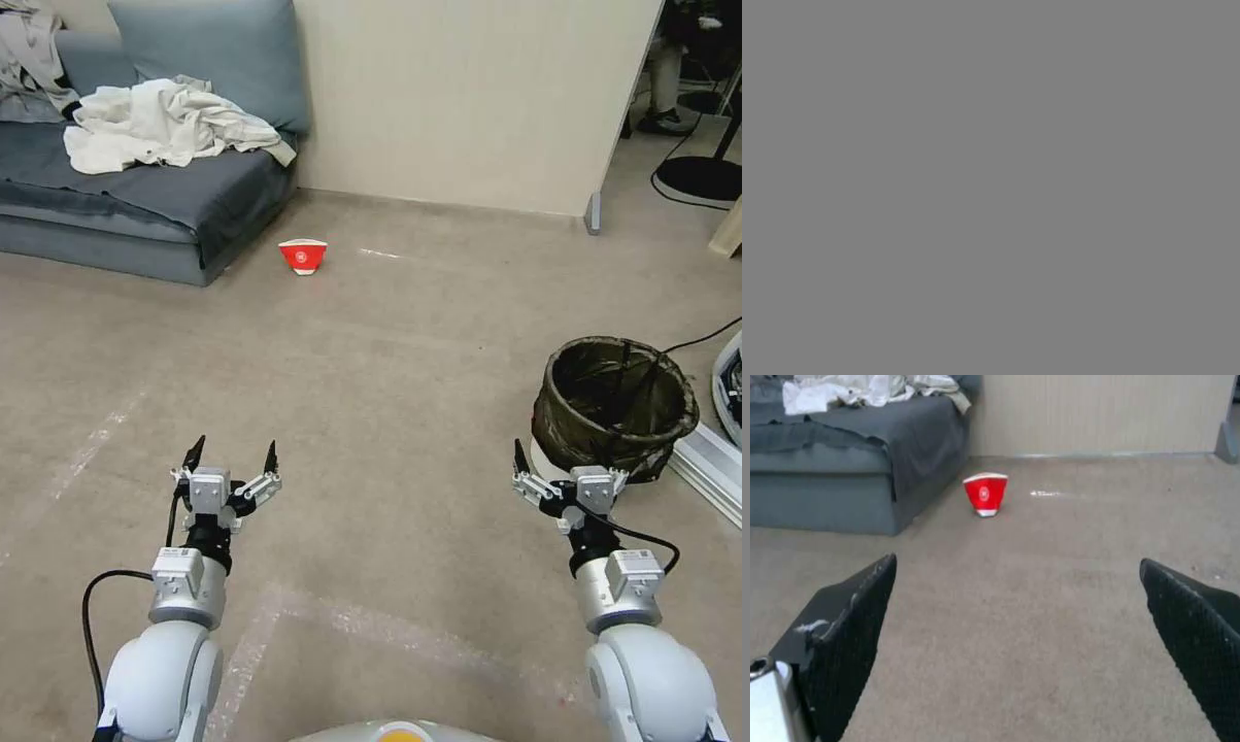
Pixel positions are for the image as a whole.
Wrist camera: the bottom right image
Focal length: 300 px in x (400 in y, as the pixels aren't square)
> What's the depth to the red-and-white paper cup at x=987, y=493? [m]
It's roughly 1.003 metres from the lens.
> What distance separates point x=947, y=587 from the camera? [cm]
Approximately 70.1 centimetres.
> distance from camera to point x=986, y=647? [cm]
Close to 55.1 centimetres.
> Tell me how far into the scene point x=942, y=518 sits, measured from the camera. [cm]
Maybe 101.2 centimetres.
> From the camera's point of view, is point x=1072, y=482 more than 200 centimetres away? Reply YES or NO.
NO.
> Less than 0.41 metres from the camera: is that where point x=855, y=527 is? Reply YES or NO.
NO.
